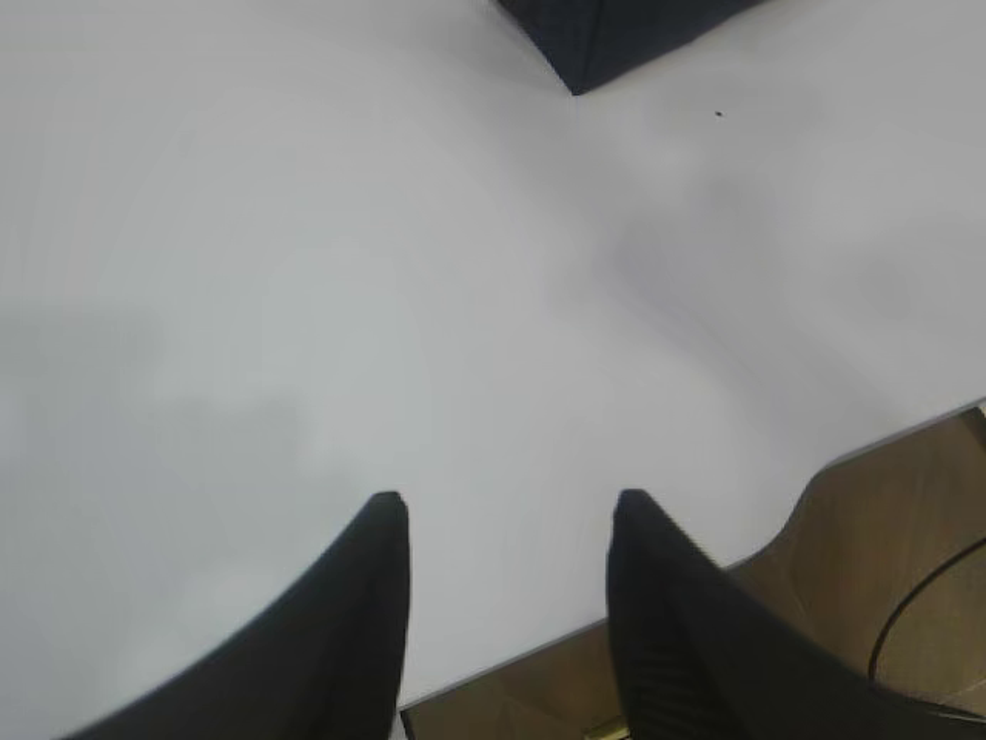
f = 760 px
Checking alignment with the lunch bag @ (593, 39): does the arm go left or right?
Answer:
Right
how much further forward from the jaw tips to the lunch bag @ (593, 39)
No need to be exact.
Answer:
15 inches
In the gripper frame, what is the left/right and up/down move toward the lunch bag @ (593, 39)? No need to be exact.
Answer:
Right: 2 inches, up: 3 inches
